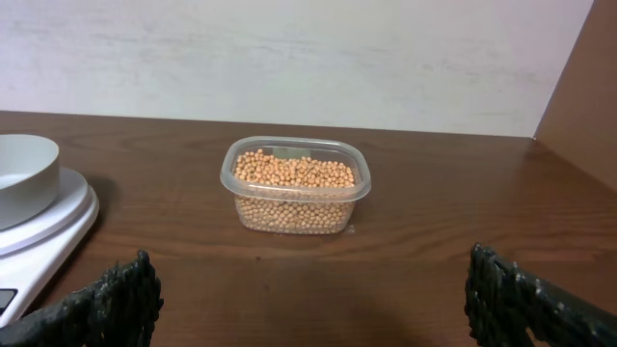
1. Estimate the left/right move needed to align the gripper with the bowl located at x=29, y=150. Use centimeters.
left: 28.6
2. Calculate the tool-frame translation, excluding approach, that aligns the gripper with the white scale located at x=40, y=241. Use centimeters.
left: 23.9, down: 10.1
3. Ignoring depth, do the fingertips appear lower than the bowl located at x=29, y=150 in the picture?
yes
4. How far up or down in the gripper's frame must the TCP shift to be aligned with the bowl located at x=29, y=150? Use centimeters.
down: 4.2
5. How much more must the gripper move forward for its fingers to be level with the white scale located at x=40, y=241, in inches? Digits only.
6.0
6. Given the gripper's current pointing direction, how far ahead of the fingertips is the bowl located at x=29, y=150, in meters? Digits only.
0.226
